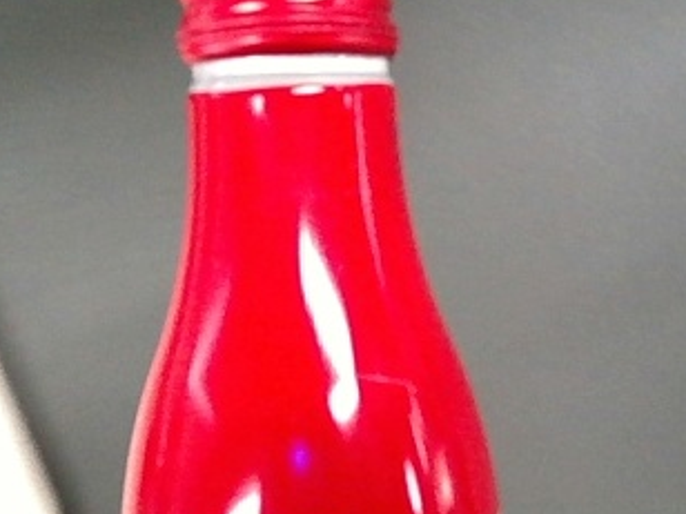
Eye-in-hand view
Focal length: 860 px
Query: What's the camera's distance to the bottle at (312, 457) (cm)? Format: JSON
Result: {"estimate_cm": 10}
